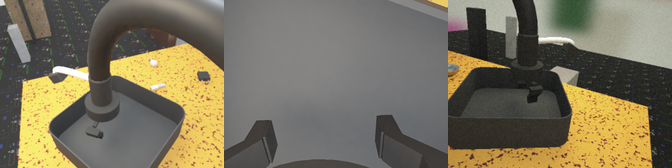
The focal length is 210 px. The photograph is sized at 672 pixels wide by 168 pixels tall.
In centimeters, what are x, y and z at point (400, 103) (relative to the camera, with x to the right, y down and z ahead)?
(5.5, 1.7, 18.4)

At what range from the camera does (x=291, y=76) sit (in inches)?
6.72

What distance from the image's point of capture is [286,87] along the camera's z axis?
0.176 meters

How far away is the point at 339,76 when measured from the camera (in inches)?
6.72

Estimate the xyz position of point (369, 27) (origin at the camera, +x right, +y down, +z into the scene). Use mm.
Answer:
(24, -40, 151)

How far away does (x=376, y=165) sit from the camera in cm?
22.4

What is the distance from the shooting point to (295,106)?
0.609ft

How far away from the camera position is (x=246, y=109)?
18.7 cm

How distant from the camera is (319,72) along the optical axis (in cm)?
16.9

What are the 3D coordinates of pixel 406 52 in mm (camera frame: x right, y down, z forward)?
(53, -24, 161)

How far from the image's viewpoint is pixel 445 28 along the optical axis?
0.497 ft

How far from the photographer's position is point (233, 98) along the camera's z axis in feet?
0.594
